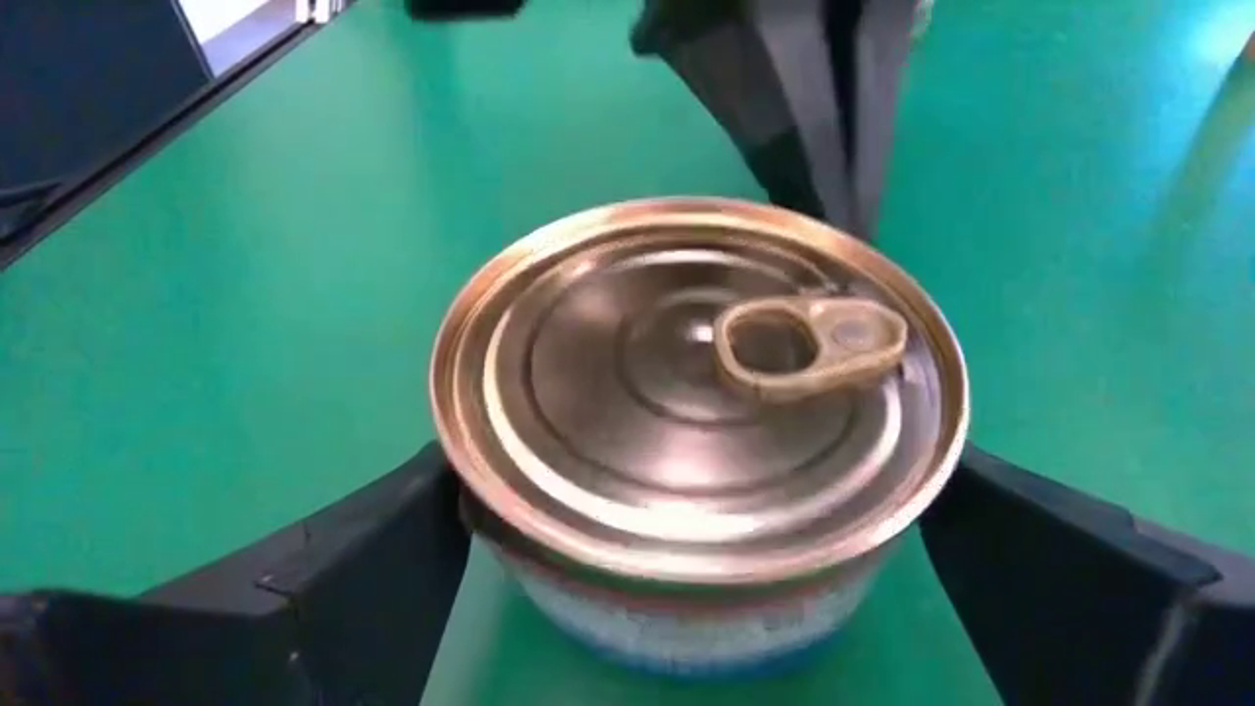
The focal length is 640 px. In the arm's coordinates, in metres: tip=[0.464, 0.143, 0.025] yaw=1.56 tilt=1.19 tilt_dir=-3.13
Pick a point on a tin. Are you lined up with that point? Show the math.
Tin: pixel (699, 371)
Spot straight below the gripper: (695, 462)
Error right in the image ≈ 0.000 m
Error up in the image ≈ 0.003 m
Image right, in the arm's axes = (cos(yaw), sin(yaw)) = (cos(1.56), sin(1.56)) = (0.011, 1.000)
Image up, in the arm's axes = (-sin(yaw), cos(yaw)) = (-1.000, 0.011)
Move = error right · image right + error up · image up = 0.000 · (0.011, 1.000) + 0.003 · (-1.000, 0.011) = (-0.003, 0.000) m
New position = tip + move = (0.464, 0.143) + (-0.003, 0.000) = (0.461, 0.143) m
Distance to move = √((-0.003)² + 0.000²) = 0.003 m
Lined up (within 0.02 m)? 0.003 < 0.02, so yes
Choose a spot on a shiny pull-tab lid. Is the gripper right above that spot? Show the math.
Shiny pull-tab lid: pixel (848, 332)
Spot straight below the gripper: (695, 462)
Error right in the image ≈ 0.023 m
Error up in the image ≈ 0.007 m
Image right, in the arm's axes = (cos(yaw), sin(yaw)) = (cos(1.56), sin(1.56)) = (0.011, 1.000)
Image up, in the arm's axes = (-sin(yaw), cos(yaw)) = (-1.000, 0.011)
Move = error right · image right + error up · image up = 0.023 · (0.011, 1.000) + 0.007 · (-1.000, 0.011) = (-0.007, 0.023) m
New position = tip + move = (0.464, 0.143) + (-0.007, 0.023) = (0.457, 0.166) m
Distance to move = √((-0.007)² + 0.023²) = 0.024 m
Lined up (within 0.02 m)? 0.024 ≥ 0.02, so no
